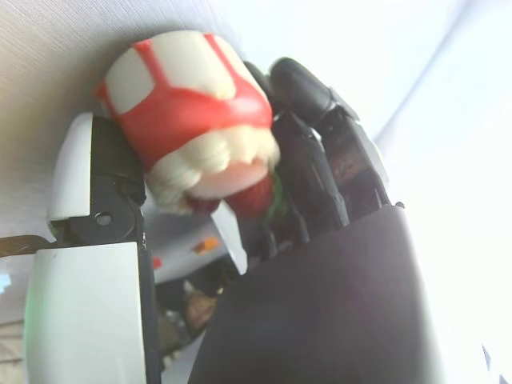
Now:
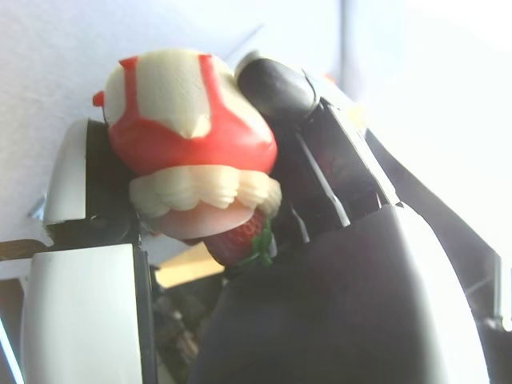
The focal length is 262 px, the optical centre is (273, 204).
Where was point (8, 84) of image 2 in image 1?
out of view
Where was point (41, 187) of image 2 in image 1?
[2, 270]
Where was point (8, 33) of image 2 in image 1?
out of view
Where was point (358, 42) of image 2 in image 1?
[414, 132]
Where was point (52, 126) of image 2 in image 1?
[36, 221]
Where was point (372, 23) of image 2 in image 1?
[442, 126]
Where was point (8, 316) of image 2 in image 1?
out of view
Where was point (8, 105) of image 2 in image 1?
out of view
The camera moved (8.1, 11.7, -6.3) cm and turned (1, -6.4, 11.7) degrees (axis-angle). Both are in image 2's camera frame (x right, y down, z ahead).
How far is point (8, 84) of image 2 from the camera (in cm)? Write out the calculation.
Match in image 1: out of view, so can't triangulate
Depth by eye ≈ 19.7 cm
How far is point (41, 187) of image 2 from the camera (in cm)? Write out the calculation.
Match in image 1: (2, 270)
Lens distortion: too large to triangulate
Depth by eye ≈ 29.0 cm
